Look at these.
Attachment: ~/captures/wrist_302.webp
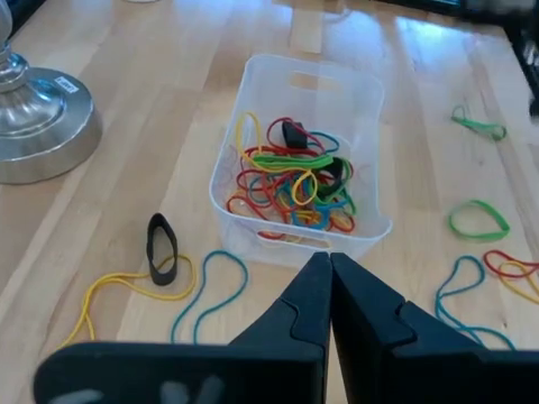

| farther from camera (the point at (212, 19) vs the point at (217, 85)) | point at (212, 19) |
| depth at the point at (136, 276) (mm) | 304 |
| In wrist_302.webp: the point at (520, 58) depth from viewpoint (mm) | 593 |
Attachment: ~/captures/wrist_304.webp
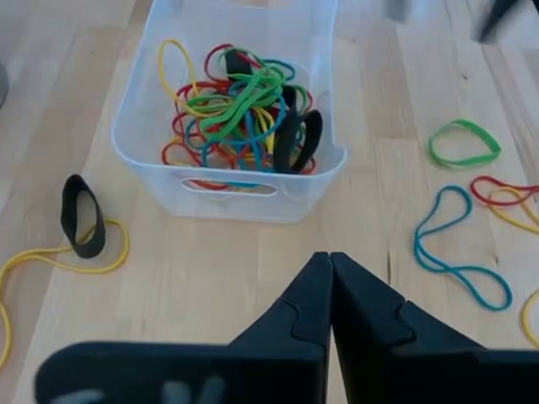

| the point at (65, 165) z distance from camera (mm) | 294 |
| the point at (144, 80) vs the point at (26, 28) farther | point at (26, 28) |
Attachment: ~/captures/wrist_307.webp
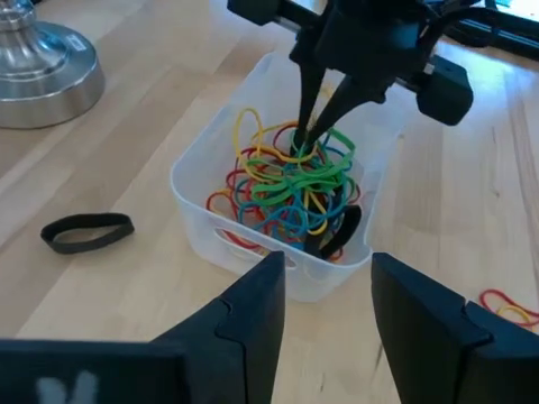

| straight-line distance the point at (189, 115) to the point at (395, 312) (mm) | 345 |
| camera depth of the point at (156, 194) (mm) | 321 |
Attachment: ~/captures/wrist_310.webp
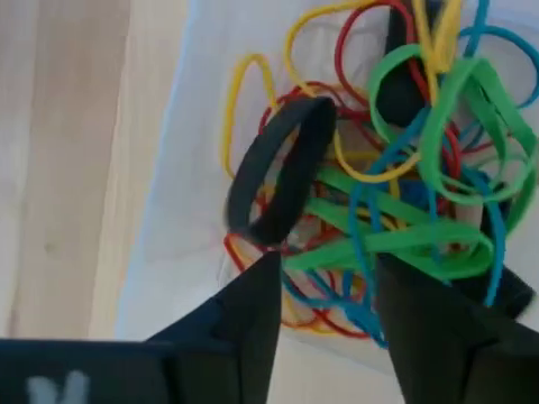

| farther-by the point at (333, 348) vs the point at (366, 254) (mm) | 52 |
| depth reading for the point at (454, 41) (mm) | 123 |
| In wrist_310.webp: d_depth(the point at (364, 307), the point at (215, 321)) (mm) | 79 |
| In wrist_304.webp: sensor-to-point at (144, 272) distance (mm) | 256 |
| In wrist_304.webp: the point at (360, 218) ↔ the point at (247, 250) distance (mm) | 92 |
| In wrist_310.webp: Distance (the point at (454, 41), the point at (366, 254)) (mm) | 80 |
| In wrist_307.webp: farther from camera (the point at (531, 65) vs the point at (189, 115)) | point at (531, 65) |
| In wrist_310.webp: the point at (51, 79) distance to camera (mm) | 190 |
